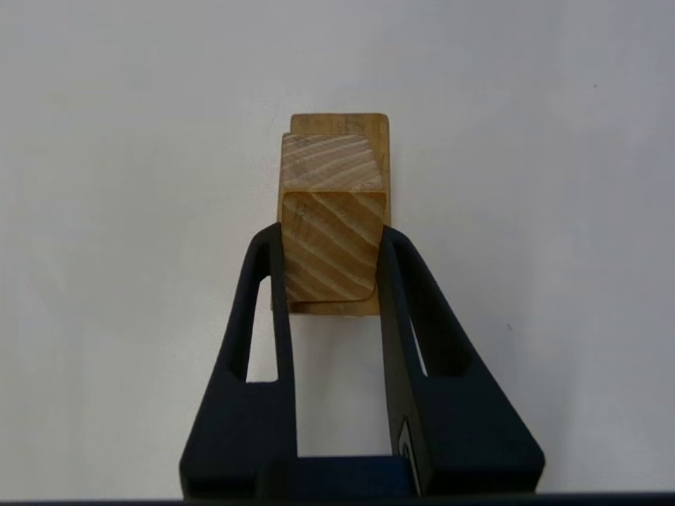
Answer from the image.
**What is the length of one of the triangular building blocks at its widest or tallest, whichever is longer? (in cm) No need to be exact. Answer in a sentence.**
I make the triangular building blocks about 5cm.

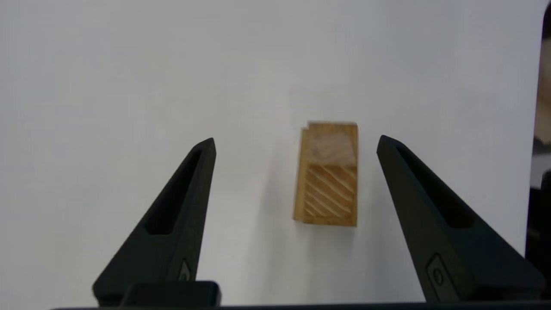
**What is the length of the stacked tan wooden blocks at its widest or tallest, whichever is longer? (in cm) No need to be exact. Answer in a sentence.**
I make the stacked tan wooden blocks about 6cm.

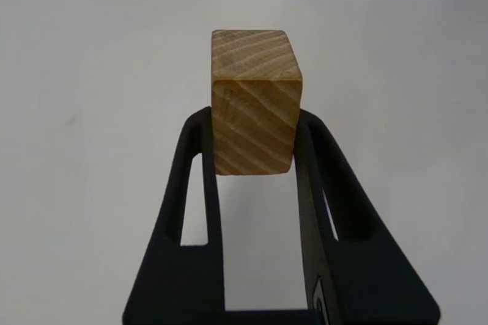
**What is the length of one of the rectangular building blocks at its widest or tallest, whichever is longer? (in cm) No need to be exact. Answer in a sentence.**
I make the rectangular building blocks about 5cm.

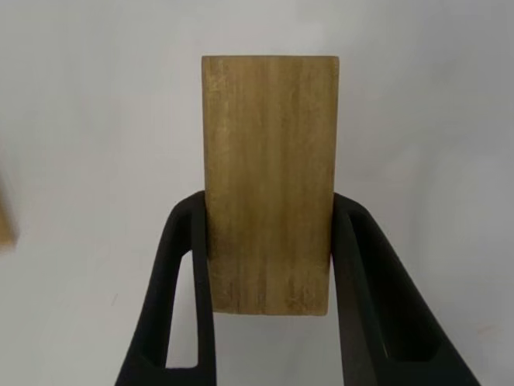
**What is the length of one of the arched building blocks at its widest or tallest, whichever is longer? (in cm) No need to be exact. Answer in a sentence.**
I make the arched building blocks about 6cm.

